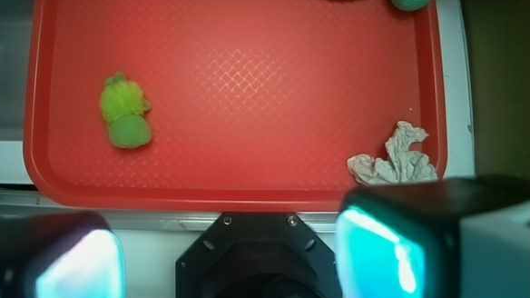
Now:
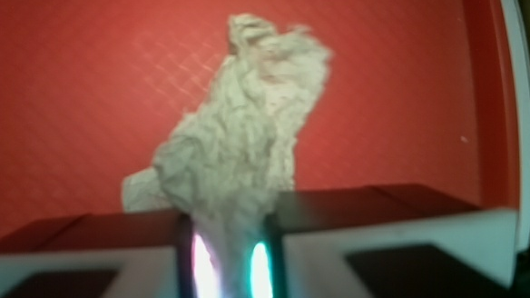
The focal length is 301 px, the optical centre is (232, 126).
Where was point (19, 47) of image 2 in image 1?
[174, 57]
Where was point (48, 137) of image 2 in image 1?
[189, 101]
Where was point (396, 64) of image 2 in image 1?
[370, 67]
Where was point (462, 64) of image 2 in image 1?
[413, 67]
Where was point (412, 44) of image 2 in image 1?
[381, 56]
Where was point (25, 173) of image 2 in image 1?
[177, 118]
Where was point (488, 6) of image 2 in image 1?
[429, 33]
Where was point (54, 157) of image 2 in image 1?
[192, 111]
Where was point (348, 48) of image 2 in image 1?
[343, 58]
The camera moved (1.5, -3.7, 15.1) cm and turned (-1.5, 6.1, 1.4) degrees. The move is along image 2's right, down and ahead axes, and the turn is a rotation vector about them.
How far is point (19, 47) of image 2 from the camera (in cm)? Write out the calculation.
Match in image 1: (174, 57)
Lens distortion: too large to triangulate
Depth ≈ 14.5 cm
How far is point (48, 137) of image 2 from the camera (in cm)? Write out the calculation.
Match in image 1: (189, 101)
Lens distortion: small
With the camera's turn undone = (189, 101) rotated by (1.5, -6.1, -1.4) degrees = (155, 94)
Shift in x = 155 − 48 = 107 px
Pixels from centre = 155 − 232 = -77 px
Depth = (focal length × move right − pixels from centre × move ahead) ÷ shift = (301 × 1.5 − (-77) × 15.1) ÷ 107 = (451.5 − (-1162.7)) ÷ 107 = 1614.2 ÷ 107 = 15.1 cm
